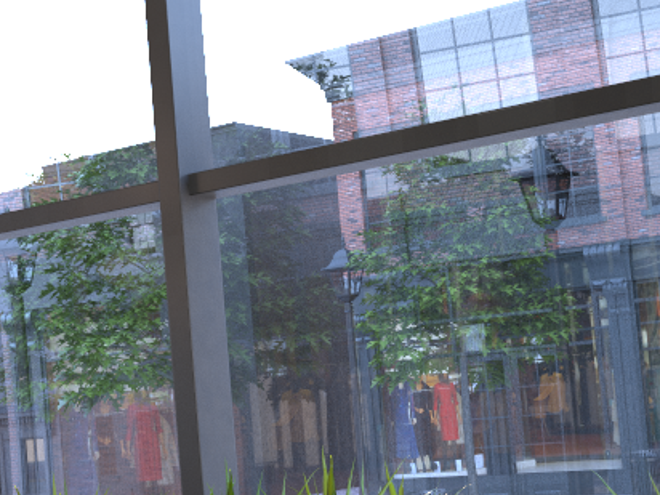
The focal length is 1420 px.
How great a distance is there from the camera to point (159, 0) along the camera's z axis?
16.9 ft

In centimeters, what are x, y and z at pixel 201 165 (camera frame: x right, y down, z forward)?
(-47, -29, 516)

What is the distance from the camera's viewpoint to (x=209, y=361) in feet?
16.6

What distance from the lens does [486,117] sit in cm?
442

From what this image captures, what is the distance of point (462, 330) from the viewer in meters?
20.4

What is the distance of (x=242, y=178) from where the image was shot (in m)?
4.95

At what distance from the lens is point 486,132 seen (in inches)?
174

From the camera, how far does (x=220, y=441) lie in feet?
16.5

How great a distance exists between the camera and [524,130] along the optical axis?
4372mm

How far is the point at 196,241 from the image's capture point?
5.08 metres
